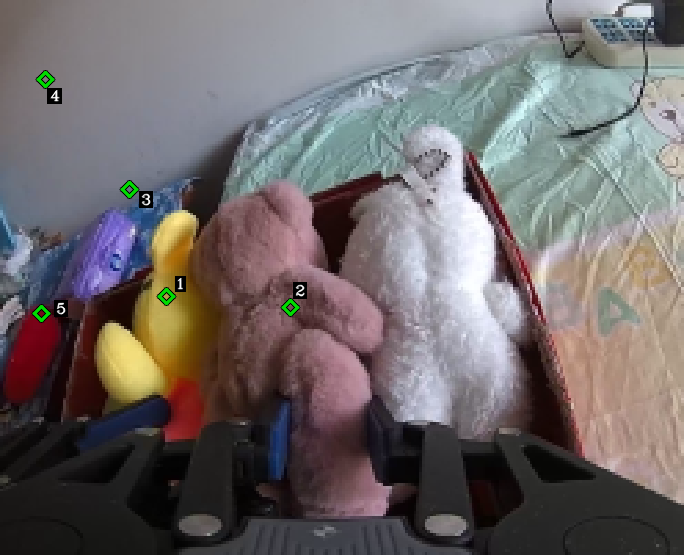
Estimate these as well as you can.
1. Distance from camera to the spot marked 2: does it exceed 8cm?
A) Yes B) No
A
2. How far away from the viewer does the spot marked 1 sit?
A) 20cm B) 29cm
A
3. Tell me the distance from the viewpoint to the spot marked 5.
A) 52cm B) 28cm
A
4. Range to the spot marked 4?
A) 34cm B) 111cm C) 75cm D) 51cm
D
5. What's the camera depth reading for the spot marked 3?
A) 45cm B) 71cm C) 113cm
B
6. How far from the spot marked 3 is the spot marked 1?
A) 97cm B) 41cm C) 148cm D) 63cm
D
